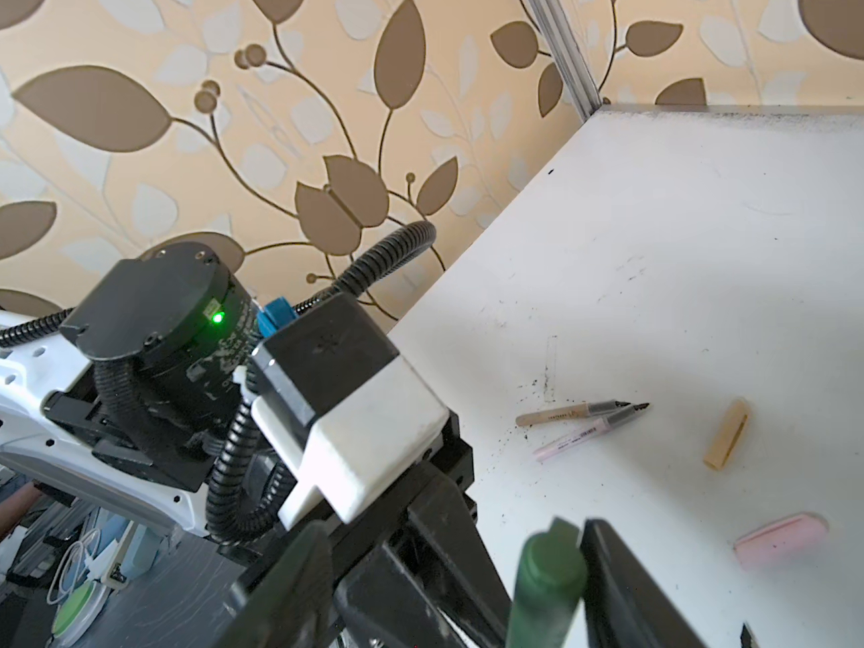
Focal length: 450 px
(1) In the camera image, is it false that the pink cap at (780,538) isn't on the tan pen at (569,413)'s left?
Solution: no
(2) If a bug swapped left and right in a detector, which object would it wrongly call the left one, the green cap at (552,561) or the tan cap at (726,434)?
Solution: the tan cap
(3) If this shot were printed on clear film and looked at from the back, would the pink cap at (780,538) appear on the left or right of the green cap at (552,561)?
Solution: left
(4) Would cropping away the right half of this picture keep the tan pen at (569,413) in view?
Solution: no
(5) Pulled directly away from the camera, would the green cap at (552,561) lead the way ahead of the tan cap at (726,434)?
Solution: no
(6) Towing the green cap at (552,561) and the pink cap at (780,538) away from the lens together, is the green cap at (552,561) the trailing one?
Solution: yes
